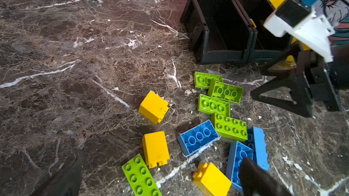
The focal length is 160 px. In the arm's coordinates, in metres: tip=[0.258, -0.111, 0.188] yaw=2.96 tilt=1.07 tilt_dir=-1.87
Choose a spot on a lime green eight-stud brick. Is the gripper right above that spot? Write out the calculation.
Lime green eight-stud brick: at (141, 181)
Where the gripper would land: (131, 181)
Offset right in the picture ≈ 0.014 m
Offset up in the picture ≈ 0.000 m
Picture right, in the arm's axes = (cos(yaw), sin(yaw)) = (cos(2.96), sin(2.96)) = (-0.984, 0.181)
Picture up, in the arm's axes = (-sin(yaw), cos(yaw)) = (-0.181, -0.984)
Move = offset right × picture right + offset up × picture up = 0.014 × (-0.984, 0.181) + 0.000 × (-0.181, -0.984) = (-0.014, 0.003) m
New position = tip + move = (0.258, -0.111) + (-0.014, 0.003) = (0.244, -0.108) m
Distance to move = √((-0.014)² + 0.003²) = 0.014 m
Lined up (within 0.02 m)? 0.014 < 0.02, so yes
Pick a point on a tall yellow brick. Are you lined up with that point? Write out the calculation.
Tall yellow brick: at (155, 147)
Where the gripper would land: (131, 181)
Offset right in the picture ≈ 0.030 m
Offset up in the picture ≈ 0.040 m
Picture right, in the arm's axes = (cos(yaw), sin(yaw)) = (cos(2.96), sin(2.96)) = (-0.984, 0.181)
Picture up, in the arm's axes = (-sin(yaw), cos(yaw)) = (-0.181, -0.984)
Move = offset right × picture right + offset up × picture up = 0.030 × (-0.984, 0.181) + 0.040 × (-0.181, -0.984) = (-0.037, -0.034) m
New position = tip + move = (0.258, -0.111) + (-0.037, -0.034) = (0.221, -0.145) m
Distance to move = √((-0.037)² + (-0.034)²) = 0.050 m
Lined up (within 0.02 m)? 0.050 ≥ 0.02, so no
